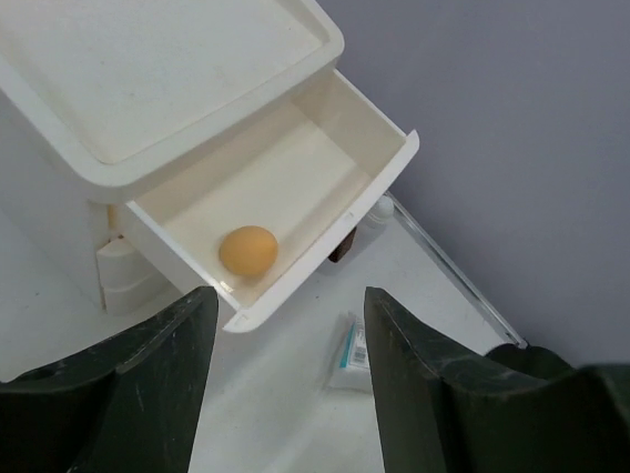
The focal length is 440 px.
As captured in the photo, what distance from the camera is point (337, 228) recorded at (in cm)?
33.5

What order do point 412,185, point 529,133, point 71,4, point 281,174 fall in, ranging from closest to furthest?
1. point 71,4
2. point 281,174
3. point 529,133
4. point 412,185

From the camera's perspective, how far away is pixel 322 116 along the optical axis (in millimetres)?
447

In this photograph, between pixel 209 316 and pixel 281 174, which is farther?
pixel 281 174

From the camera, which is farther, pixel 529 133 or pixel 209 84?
pixel 529 133

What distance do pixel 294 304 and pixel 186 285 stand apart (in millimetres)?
254

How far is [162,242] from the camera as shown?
0.913ft

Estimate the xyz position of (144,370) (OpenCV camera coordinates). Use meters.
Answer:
(-0.034, 0.027, 0.086)

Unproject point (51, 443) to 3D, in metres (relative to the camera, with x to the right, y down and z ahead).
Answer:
(-0.035, 0.028, 0.056)

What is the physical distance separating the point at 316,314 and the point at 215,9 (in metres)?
0.35

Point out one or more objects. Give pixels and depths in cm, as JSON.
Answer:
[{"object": "drawer", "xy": [371, 119], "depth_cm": 41.8}]

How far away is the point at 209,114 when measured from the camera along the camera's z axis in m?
0.31

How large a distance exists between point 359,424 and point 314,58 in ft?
1.29

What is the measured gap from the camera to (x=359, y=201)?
1.166 feet

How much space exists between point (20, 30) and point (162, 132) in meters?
0.12

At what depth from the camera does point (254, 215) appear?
385mm

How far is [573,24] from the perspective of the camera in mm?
459

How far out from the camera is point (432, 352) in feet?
0.29
